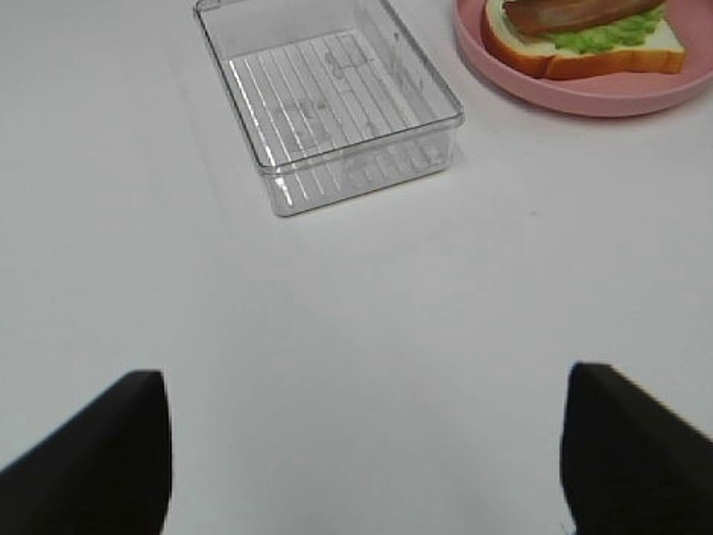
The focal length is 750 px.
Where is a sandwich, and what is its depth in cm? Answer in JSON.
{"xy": [567, 20], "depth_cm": 54.8}
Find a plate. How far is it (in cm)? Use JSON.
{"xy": [703, 5], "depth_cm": 58.0}
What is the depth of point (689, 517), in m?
0.081
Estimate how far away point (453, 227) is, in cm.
46.7
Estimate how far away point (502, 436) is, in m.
0.376
